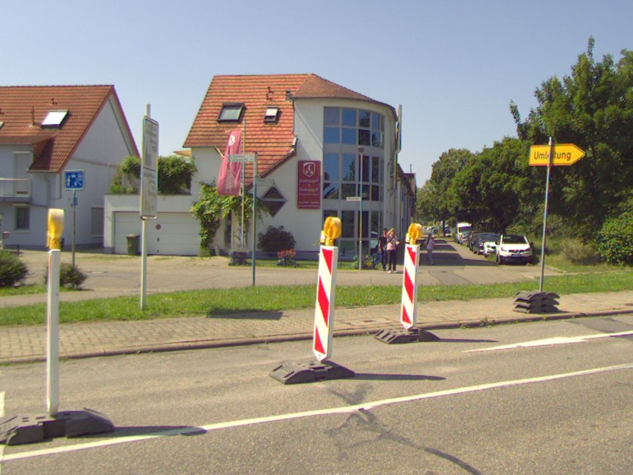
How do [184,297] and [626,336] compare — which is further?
[184,297]

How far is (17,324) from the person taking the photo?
9.07 metres

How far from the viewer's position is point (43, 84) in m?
41.2

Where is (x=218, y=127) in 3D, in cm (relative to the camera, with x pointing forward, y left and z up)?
(3453, 528, 569)

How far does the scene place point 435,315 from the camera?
33.7ft

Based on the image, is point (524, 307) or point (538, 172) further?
point (538, 172)

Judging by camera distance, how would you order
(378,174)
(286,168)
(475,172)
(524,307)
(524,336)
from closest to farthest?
(524,336), (524,307), (286,168), (378,174), (475,172)

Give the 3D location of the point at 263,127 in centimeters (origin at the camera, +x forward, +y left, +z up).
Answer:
(3406, 280, 562)

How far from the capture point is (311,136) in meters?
33.2

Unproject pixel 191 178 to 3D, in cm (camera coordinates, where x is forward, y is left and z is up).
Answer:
(3430, 661, 302)

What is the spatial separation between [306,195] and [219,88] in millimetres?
8981

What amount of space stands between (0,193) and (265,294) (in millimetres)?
28346

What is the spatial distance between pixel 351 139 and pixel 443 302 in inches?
897

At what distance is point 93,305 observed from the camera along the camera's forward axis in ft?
33.9

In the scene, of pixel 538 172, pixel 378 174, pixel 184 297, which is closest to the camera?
pixel 184 297

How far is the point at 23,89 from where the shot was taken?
135 ft

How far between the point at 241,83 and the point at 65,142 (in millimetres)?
10341

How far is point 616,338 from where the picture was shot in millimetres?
8223

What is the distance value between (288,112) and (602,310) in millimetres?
25484

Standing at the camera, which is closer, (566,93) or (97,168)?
(566,93)

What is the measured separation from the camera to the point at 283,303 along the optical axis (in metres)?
11.0

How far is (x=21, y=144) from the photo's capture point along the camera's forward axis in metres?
35.9

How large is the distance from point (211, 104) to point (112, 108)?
9435 mm
